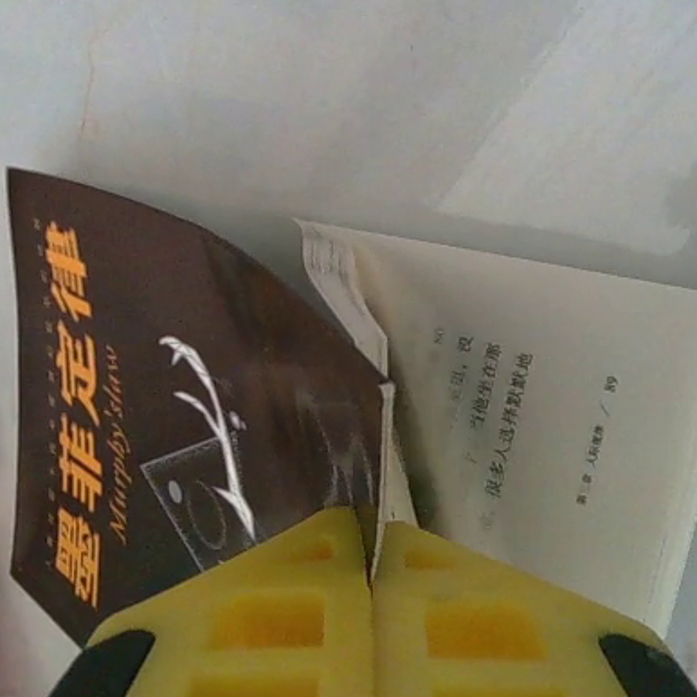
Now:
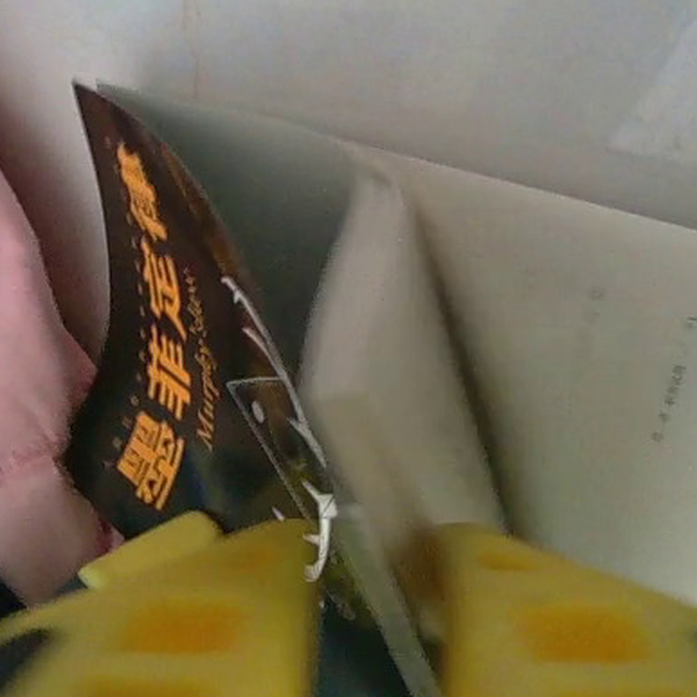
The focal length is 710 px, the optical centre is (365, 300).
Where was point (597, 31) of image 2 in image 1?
[439, 217]
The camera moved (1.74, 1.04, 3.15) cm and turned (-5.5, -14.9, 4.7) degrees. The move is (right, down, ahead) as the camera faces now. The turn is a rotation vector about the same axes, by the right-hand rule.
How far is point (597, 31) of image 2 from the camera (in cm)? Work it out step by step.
Same point in image 1: (439, 217)
Lens distortion: small
Without the rotation = (439, 217) rotated by (5.5, 14.9, -4.7) degrees = (628, 125)
Disparity in y = 125 - 31 = 94 px
Pixels from centre = 125 - 300 = -175 px
Depth = (focal length * move down - pixels from centre * move ahead) / disparity = (710 * 1.04 - (-175) * 3.15) / 94 = (738.4 - (-551.25)) / 94 = 1289.65 / 94 = 13.7 cm
